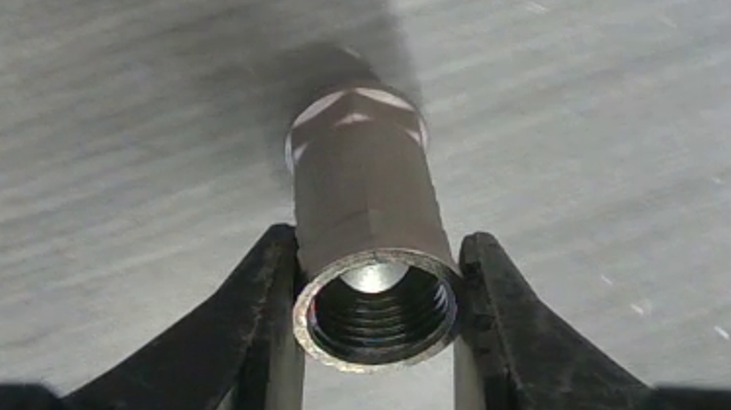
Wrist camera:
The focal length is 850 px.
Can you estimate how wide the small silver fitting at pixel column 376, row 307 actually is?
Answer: 0.9 inches
